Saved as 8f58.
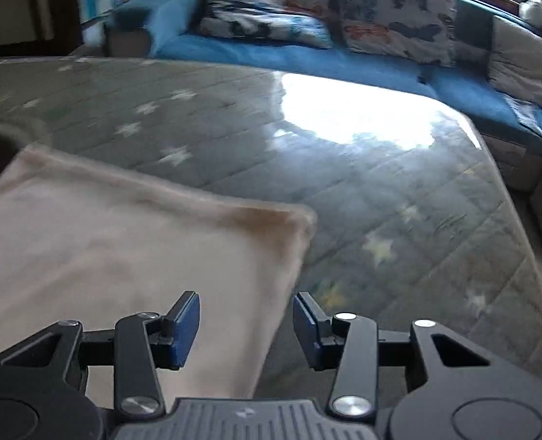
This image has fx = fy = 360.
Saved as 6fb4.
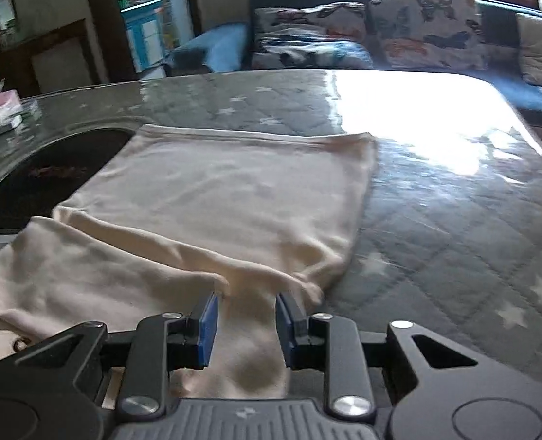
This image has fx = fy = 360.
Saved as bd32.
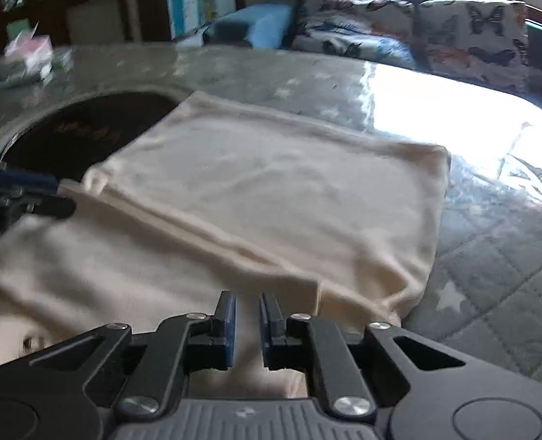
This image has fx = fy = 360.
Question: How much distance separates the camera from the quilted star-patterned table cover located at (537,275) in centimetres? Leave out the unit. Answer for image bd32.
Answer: 21.6

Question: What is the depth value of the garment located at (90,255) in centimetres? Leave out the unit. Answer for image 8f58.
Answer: 22.7

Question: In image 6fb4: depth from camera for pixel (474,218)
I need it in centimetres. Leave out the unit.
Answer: 26.6

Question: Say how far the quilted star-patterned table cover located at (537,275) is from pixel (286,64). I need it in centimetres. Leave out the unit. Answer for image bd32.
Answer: 45.4

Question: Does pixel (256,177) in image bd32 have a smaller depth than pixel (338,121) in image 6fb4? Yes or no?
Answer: yes

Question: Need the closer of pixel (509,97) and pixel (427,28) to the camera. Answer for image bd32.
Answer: pixel (509,97)

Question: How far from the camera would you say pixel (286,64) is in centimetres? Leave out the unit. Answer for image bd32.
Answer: 52.4

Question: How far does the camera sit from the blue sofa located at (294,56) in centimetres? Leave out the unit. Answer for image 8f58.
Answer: 137.1

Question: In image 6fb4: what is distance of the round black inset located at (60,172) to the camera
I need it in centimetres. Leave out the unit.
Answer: 40.9

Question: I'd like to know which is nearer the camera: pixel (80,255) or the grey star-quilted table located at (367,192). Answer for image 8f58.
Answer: pixel (80,255)

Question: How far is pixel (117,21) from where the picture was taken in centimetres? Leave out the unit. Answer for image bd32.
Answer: 225.8

